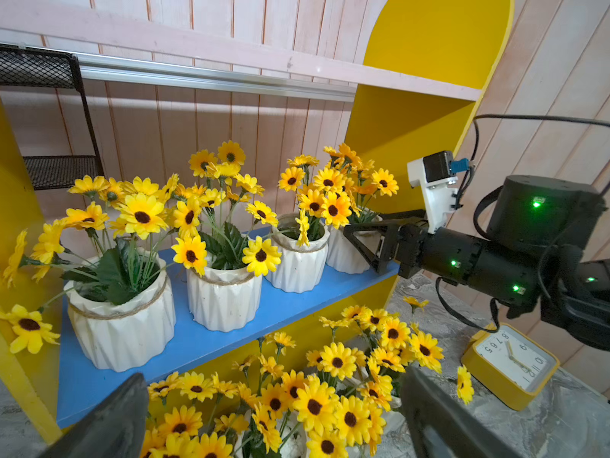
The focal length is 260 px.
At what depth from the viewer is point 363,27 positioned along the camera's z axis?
625 millimetres

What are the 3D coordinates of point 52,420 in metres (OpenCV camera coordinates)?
(-0.204, 0.146, 0.180)

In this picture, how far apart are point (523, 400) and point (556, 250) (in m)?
0.314

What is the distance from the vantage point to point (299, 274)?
1.141 feet

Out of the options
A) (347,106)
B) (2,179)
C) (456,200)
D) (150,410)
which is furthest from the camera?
(347,106)

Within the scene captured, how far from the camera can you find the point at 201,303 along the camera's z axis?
26.8cm

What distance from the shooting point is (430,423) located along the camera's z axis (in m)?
0.084

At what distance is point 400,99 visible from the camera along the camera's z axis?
0.422m

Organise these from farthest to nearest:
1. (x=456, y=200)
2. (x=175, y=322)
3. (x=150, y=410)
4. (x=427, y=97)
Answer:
(x=427, y=97) → (x=456, y=200) → (x=175, y=322) → (x=150, y=410)

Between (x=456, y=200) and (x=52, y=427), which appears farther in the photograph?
(x=456, y=200)

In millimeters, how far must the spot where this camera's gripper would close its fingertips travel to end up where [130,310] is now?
180

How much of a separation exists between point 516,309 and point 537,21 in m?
0.569

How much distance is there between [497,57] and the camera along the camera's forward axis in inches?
13.15

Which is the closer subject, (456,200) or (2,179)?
(2,179)

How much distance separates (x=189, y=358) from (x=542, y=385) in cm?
55.2

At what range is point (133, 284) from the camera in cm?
22.5

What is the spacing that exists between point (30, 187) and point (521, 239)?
51.2 centimetres

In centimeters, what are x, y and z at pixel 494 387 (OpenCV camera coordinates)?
(31.6, 25.2, 47.1)

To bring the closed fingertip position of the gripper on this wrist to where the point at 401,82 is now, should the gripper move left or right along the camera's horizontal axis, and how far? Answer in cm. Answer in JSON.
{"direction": "right", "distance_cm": 9.9}

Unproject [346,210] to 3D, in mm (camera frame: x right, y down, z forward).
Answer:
(41, -18, 278)

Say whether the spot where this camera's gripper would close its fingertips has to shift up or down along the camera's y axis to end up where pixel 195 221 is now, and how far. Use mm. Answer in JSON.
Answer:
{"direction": "up", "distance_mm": 58}

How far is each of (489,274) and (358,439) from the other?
21.1 cm

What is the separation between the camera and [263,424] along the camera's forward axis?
0.225m

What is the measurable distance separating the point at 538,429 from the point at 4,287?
2.240 ft

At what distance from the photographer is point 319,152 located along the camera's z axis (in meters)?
0.720

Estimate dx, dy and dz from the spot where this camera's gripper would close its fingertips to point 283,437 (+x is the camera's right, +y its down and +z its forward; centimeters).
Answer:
(-1.5, 17.4, 19.8)

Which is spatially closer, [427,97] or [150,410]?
[150,410]
